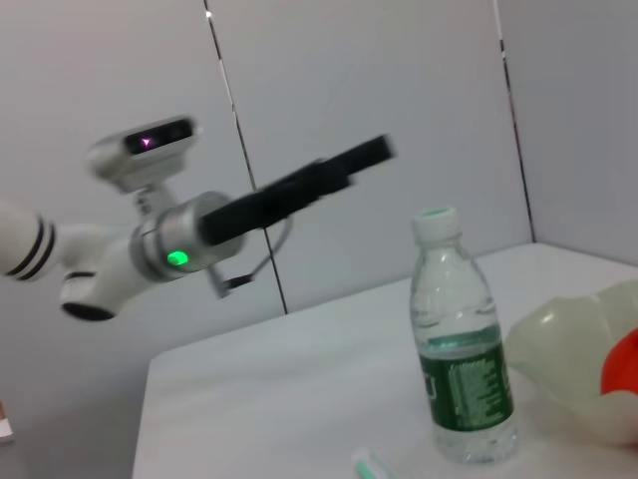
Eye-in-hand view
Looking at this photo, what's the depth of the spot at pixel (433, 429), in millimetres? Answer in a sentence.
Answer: The distance from the camera to the spot at pixel (433, 429) is 483 mm.
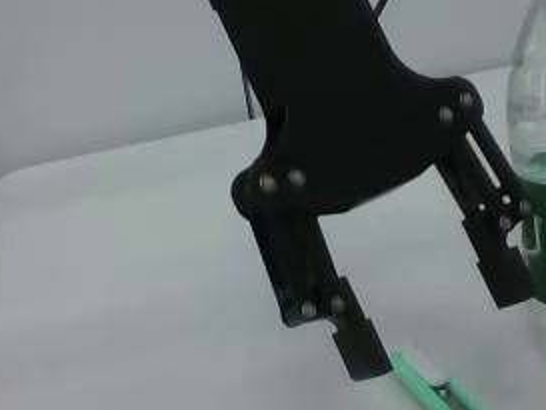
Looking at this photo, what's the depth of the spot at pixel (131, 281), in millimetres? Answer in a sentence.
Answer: The distance from the camera to the spot at pixel (131, 281) is 661 mm.
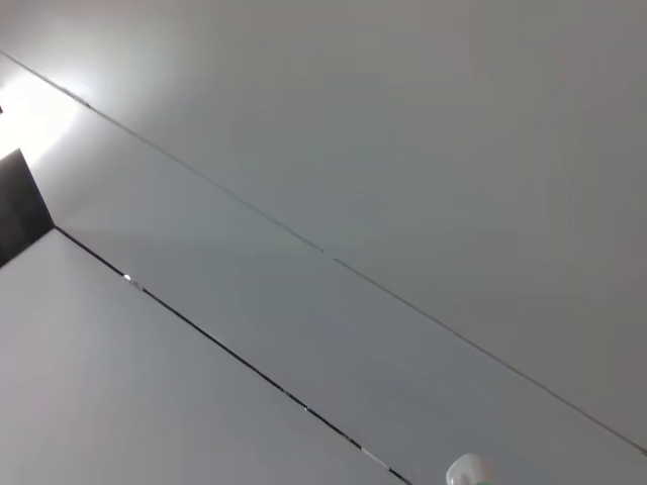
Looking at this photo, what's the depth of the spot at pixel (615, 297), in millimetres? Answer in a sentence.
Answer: The distance from the camera to the spot at pixel (615, 297) is 405 mm.
